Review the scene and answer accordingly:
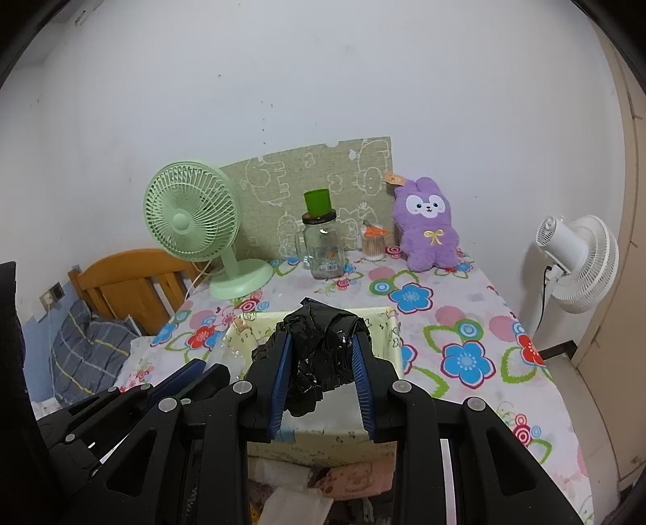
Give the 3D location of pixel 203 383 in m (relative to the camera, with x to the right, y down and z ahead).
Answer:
(-0.066, 0.060, 0.119)

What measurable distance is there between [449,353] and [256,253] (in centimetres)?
56.1

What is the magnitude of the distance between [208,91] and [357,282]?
2.012 feet

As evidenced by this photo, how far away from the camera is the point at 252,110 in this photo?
49.3 centimetres

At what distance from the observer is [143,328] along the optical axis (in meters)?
0.868

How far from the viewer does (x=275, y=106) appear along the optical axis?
1.592 feet

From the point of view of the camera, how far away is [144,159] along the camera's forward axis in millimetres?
553

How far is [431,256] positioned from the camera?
0.479 meters

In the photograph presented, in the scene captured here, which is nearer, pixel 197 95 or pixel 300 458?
pixel 300 458

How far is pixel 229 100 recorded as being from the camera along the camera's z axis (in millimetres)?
477

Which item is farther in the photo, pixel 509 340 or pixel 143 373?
pixel 143 373

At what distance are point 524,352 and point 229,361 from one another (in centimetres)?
40.1

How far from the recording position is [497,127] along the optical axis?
436 millimetres

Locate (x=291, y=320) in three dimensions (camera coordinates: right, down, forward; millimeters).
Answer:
(-15, 22, 126)

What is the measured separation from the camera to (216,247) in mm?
467

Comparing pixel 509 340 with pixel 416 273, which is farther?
pixel 416 273

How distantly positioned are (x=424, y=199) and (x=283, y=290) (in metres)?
0.369
